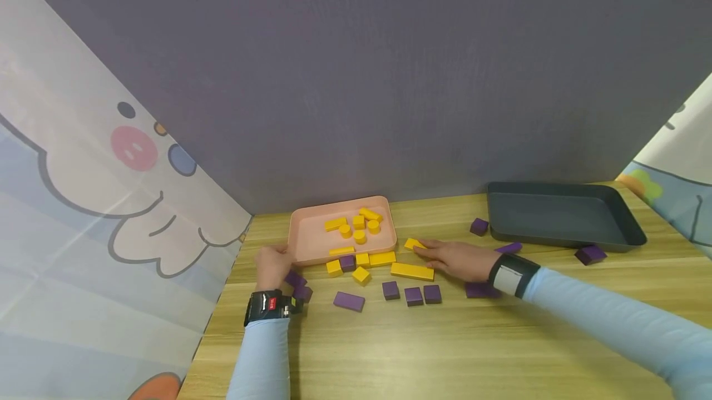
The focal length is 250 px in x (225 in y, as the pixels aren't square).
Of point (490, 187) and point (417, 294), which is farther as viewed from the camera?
point (490, 187)

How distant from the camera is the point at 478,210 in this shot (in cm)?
63.7

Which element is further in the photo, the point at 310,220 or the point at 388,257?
the point at 310,220

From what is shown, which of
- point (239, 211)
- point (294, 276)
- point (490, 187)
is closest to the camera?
point (294, 276)

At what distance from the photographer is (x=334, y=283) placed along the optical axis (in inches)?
21.92

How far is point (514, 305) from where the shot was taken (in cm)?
46.9

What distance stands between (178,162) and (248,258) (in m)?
0.304

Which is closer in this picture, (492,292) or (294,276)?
(492,292)

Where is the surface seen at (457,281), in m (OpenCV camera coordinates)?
(0.203, 0.184, 0.513)

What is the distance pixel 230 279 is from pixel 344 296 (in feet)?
0.994

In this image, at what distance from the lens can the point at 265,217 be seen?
75.2 cm

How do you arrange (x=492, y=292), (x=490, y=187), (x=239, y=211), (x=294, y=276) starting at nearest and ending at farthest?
(x=492, y=292), (x=294, y=276), (x=490, y=187), (x=239, y=211)

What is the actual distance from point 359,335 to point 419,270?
0.613 feet

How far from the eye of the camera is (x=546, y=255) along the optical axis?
519 mm

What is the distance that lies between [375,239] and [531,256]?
0.337 meters

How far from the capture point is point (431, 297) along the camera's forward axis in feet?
1.625

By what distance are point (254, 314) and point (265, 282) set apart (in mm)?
60

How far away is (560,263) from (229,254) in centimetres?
75.6

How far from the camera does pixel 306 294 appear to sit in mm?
530

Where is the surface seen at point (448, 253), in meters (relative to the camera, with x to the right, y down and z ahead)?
(0.174, 0.116, 0.486)

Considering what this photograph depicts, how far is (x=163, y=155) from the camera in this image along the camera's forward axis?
0.492 m

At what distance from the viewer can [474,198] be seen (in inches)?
26.63

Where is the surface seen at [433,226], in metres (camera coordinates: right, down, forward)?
(0.183, 0.071, 0.610)
